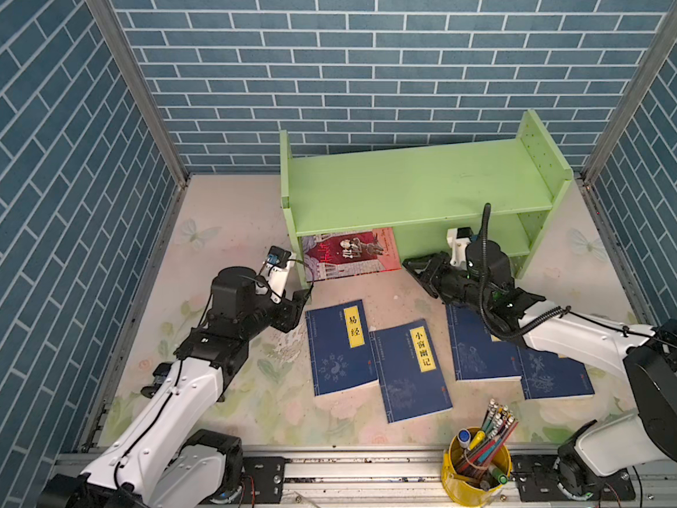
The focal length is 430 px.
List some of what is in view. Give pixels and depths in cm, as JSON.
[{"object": "red pink Hamlet book", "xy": [336, 254], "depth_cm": 90.8}, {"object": "yellow pen cup", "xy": [476, 465], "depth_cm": 68.9}, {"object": "green wooden shelf", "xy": [417, 191], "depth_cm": 83.7}, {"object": "black corrugated cable", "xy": [515, 331], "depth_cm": 65.8}]
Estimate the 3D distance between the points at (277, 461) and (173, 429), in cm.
34.4
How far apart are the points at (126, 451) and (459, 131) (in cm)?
100.1
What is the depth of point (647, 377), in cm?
45.0
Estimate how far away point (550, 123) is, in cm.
115.3
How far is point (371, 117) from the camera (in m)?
1.14
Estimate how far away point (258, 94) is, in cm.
108.8
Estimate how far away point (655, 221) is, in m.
1.00
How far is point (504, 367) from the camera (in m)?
0.87
